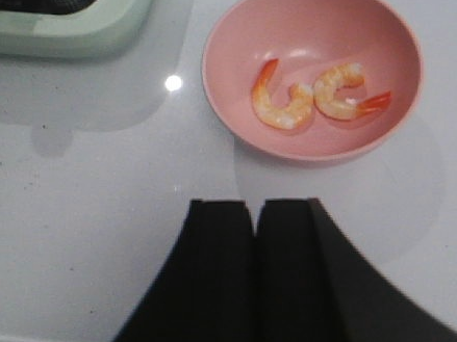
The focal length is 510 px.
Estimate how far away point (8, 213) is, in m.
0.337
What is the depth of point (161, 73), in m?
0.389
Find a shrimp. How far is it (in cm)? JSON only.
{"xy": [292, 116], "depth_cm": 35.0}
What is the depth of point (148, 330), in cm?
7.3
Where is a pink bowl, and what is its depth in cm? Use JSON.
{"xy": [309, 24], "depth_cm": 36.7}
